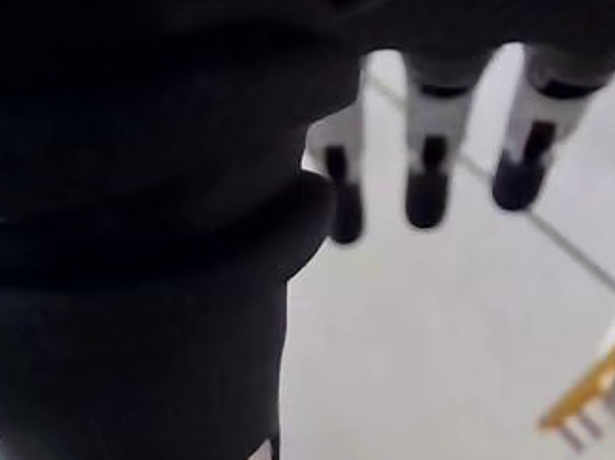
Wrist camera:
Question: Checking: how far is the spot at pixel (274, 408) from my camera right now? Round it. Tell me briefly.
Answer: 0.09 meters from the camera.

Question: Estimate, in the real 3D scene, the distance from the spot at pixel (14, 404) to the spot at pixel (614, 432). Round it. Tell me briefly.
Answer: Looks like 0.71 meters.

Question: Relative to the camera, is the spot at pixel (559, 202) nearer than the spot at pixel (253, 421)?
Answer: no

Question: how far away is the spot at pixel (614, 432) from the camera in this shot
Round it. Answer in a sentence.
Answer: I'd estimate 0.62 meters.

